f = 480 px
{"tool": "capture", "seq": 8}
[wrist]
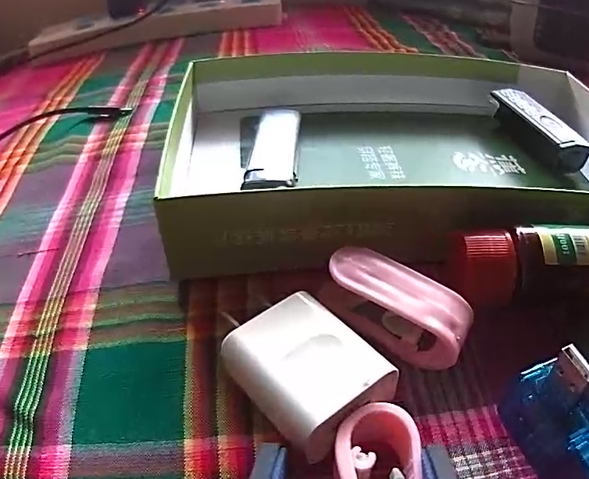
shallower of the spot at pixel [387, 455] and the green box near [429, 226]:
spot at pixel [387, 455]
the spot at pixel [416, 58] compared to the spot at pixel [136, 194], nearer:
spot at pixel [136, 194]
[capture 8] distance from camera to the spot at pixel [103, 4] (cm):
49.7
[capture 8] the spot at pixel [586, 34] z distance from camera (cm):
36.6
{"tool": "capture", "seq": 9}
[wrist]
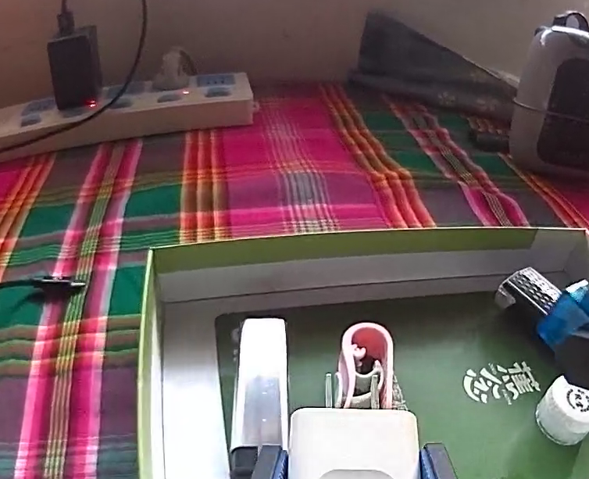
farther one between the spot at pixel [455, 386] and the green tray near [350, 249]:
green tray near [350, 249]
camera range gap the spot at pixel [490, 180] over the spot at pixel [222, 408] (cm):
17.4
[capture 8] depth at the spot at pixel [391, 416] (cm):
11.3
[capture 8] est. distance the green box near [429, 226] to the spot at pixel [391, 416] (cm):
7.4
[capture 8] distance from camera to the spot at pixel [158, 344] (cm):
15.4
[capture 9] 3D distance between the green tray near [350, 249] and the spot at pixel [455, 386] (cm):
8.1
